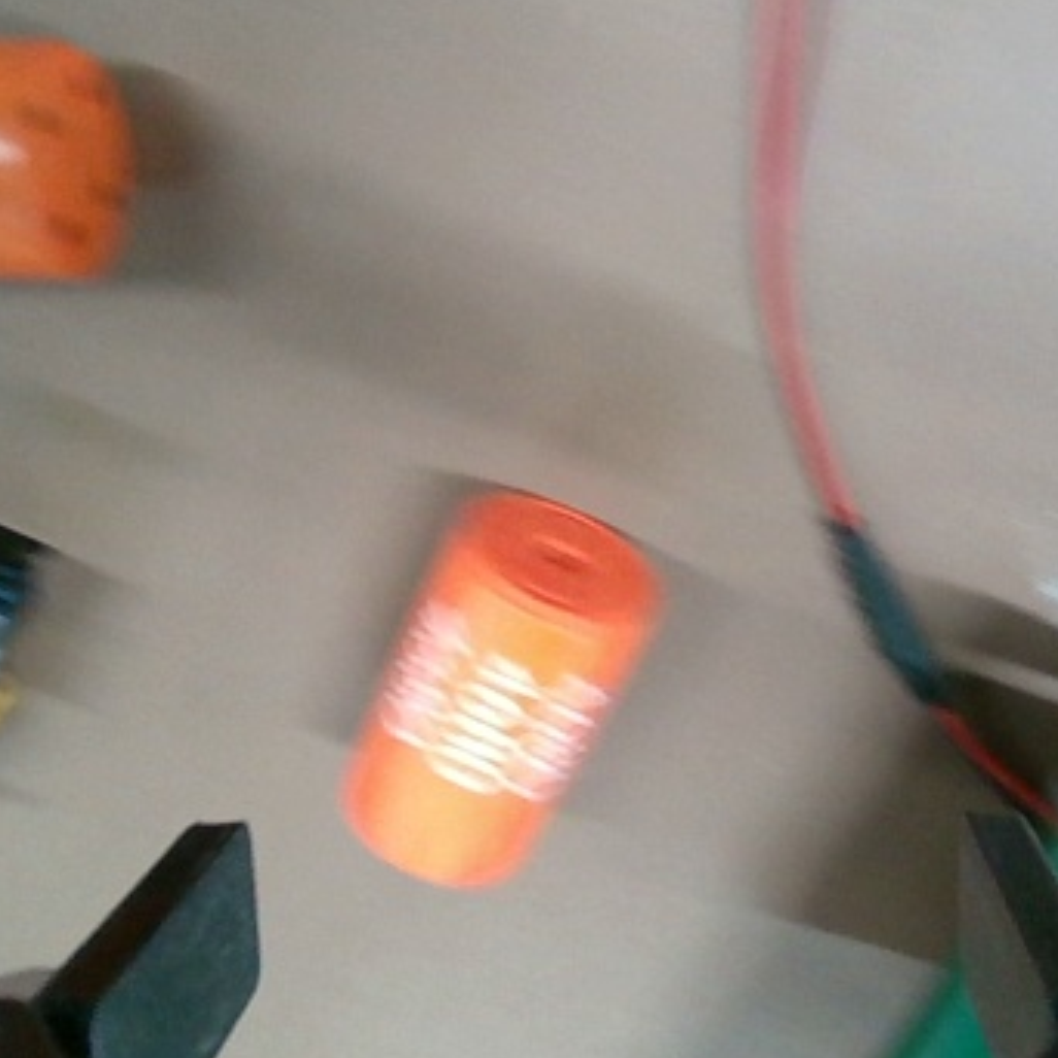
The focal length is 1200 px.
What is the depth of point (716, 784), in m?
0.32
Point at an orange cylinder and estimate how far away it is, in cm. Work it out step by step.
Location: (539, 601)
Endpoints: (406, 870), (583, 516)
Size in pixels = √((583 - 406)² + (870 - 516)²) = 396 px
Real size ≈ 9.0 cm
Distance = focal length · real size / size in pixels = 1200 · 9.0 / 396 = 27.3 cm
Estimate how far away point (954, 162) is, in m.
0.26
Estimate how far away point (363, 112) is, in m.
0.25
